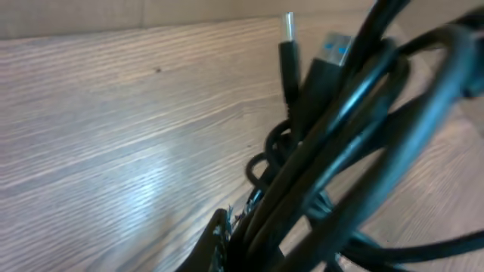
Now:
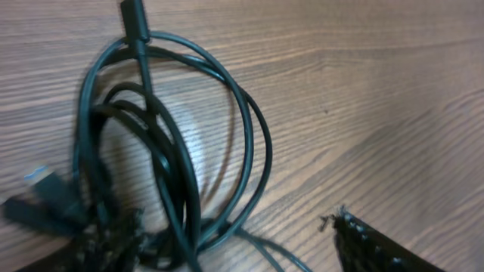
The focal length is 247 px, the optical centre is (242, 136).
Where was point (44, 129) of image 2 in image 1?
[42, 193]
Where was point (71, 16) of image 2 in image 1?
[54, 113]
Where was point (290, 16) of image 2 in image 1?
[214, 82]
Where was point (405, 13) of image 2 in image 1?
[306, 62]
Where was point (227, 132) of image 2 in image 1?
[173, 174]
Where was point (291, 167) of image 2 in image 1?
[225, 191]
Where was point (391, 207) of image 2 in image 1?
hidden
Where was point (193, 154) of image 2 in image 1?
[150, 193]
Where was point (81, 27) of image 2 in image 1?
[61, 120]
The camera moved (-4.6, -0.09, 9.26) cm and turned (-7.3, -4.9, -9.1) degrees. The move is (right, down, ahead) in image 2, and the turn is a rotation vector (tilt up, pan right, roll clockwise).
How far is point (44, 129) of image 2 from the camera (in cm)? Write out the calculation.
Match in image 1: (42, 193)
Lens distortion: small
Corrected for the turn = (42, 193) rotated by (7.3, 4.9, 9.1) degrees = (73, 130)
Disparity in x = 73 − 44 = 29 px
Pixels from centre = 73 − 242 = -169 px
Depth = (focal length × move right − pixels from centre × move ahead) / disparity = (247 × (-4.6) − (-169) × 9.26) / 29 = (-1136.2 − (-1564.94)) / 29 = 428.74 / 29 = 14.8 cm
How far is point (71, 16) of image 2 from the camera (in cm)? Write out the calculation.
Match in image 1: (54, 113)
Lens distortion: small
Corrected for the turn = (54, 113) rotated by (7.3, 4.9, 9.1) degrees = (89, 56)
Disparity in y = 56 − 16 = 40 px
Pixels from centre = 56 − 136 = -80 px
Depth = (focal length × move down − pixels from centre × move ahead) / disparity = (247 × (-0.09) − (-80) × 9.26) / 40 = (-22.23 − (-740.8)) / 40 = 718.57 / 40 = 18.0 cm
